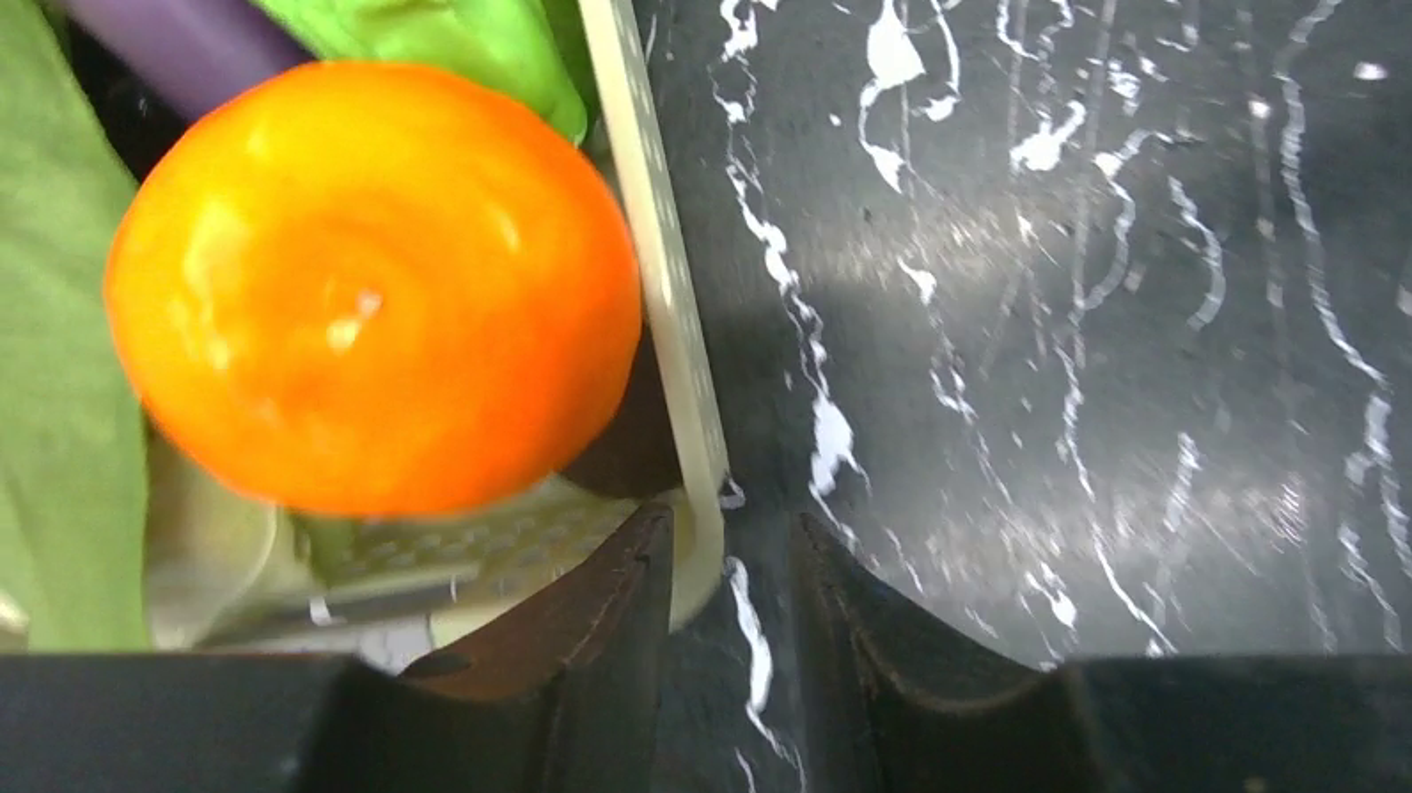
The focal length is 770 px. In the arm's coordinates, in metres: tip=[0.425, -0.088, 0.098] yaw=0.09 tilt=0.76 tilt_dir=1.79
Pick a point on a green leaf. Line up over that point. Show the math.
Green leaf: pixel (70, 412)
Where the gripper would land: (726, 524)
Error right in the image ≈ -0.111 m
Error up in the image ≈ 0.023 m
Image right, in the arm's axes = (cos(yaw), sin(yaw)) = (cos(0.09), sin(0.09)) = (0.996, 0.090)
Image up, in the arm's axes = (-sin(yaw), cos(yaw)) = (-0.090, 0.996)
Move = error right * image right + error up * image up = -0.111 * (0.996, 0.090) + 0.023 * (-0.090, 0.996) = (-0.113, 0.013) m
Goal = tip + move = (0.425, -0.088) + (-0.113, 0.013) = (0.312, -0.075) m
Distance to move = sqrt((-0.113)^2 + 0.013^2) = 0.114 m
Already lined up (within 0.02 m)? 0.114 >= 0.02, so no
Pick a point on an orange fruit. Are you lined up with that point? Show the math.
Orange fruit: pixel (373, 300)
Where the gripper would land: (726, 524)
Error right in the image ≈ -0.049 m
Error up in the image ≈ 0.042 m
Image right, in the arm's axes = (cos(yaw), sin(yaw)) = (cos(0.09), sin(0.09)) = (0.996, 0.090)
Image up, in the arm's axes = (-sin(yaw), cos(yaw)) = (-0.090, 0.996)
Move = error right * image right + error up * image up = -0.049 * (0.996, 0.090) + 0.042 * (-0.090, 0.996) = (-0.053, 0.037) m
Goal = tip + move = (0.425, -0.088) + (-0.053, 0.037) = (0.372, -0.051) m
Distance to move = sqrt((-0.053)^2 + 0.037^2) = 0.065 m
Lined up (within 0.02 m)? 0.065 >= 0.02, so no
